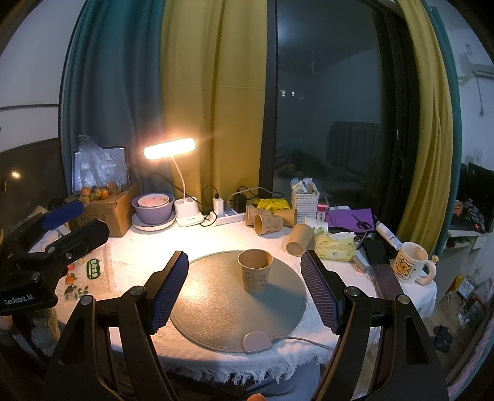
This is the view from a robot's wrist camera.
the depth move for the brown paper cup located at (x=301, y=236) to reach the round grey tray located at (x=213, y=312), relative to the camera, is closer
Moving the round grey tray located at (x=213, y=312) over to the brown paper cup requires a horizontal shift in the frame to the right.
Sliding the round grey tray located at (x=213, y=312) over to the brown paper cup would move it in the image in this vertical direction: up.
